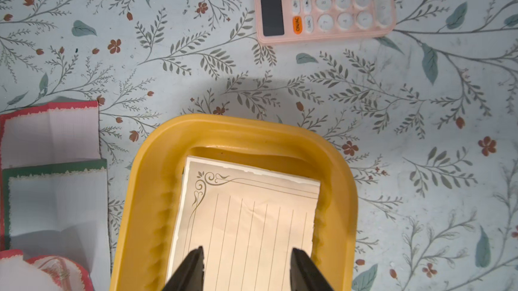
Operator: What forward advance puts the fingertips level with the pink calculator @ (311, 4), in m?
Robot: Close to 0.18m.
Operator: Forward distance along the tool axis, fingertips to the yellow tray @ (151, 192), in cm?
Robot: 7cm.
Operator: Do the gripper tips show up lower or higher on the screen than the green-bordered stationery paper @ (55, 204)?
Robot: The gripper tips are lower in the picture.
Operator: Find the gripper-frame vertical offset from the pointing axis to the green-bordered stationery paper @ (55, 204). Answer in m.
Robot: It's 0.06m down.
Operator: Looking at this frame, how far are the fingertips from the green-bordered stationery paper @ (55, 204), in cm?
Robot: About 24cm straight-line.
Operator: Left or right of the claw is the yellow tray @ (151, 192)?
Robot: That's left.
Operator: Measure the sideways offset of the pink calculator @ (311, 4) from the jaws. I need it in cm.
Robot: Something like 6cm to the right.
